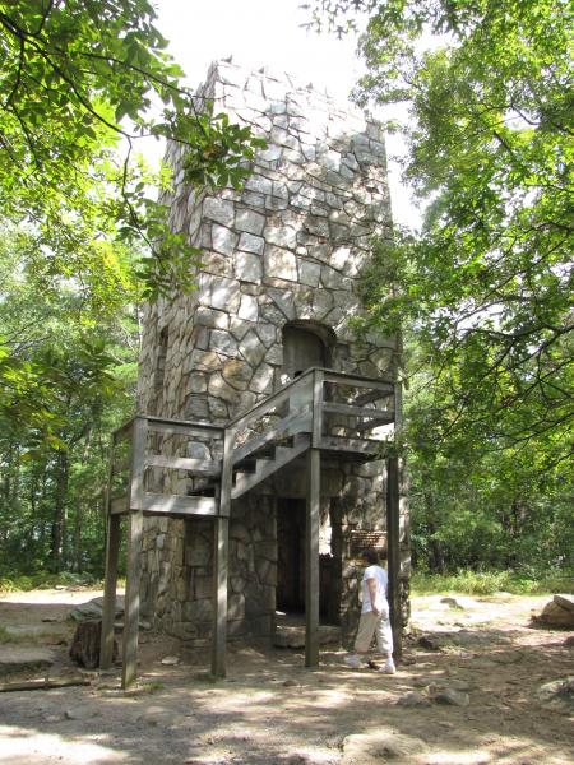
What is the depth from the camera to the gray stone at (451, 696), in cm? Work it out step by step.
Edge pixels: (428, 694), (469, 698)
Physical size across the view ≈ 36.0 cm
Size in pixels = √((469 − 428)² + (698 − 694)²) = 41 px
Focal length ≈ 650 px
Depth = focal length × physical size / size in pixels = 650 × 36.0 / 41 = 570.7 cm
